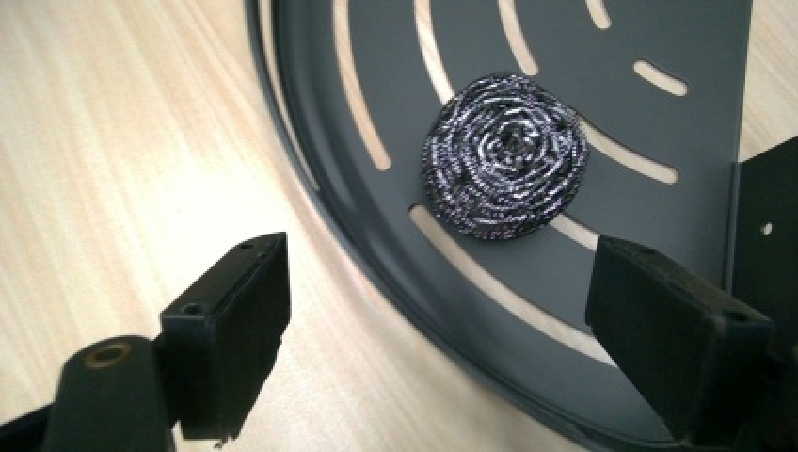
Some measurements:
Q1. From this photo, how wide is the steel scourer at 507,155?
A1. Close to 5.7 cm.

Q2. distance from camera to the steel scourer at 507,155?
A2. 14.0 cm or so.

